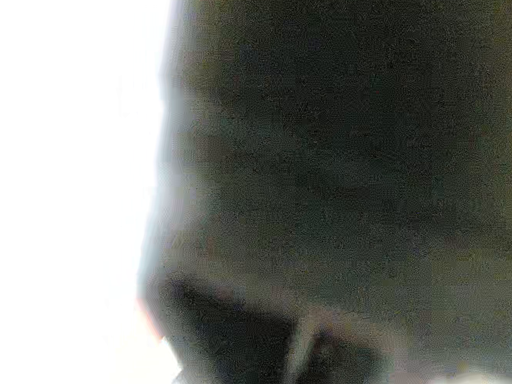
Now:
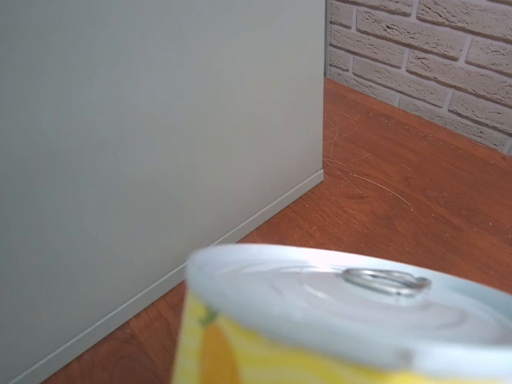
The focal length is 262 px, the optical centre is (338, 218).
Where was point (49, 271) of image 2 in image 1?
out of view
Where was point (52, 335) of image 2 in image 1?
out of view
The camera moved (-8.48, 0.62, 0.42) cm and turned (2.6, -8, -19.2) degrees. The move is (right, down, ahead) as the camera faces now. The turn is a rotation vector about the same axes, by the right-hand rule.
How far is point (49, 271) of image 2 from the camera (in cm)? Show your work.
Match in image 1: out of view, so can't triangulate
Depth by eye ≈ 19.0 cm
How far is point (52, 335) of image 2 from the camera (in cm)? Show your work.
Match in image 1: out of view, so can't triangulate
Depth by eye ≈ 21.3 cm
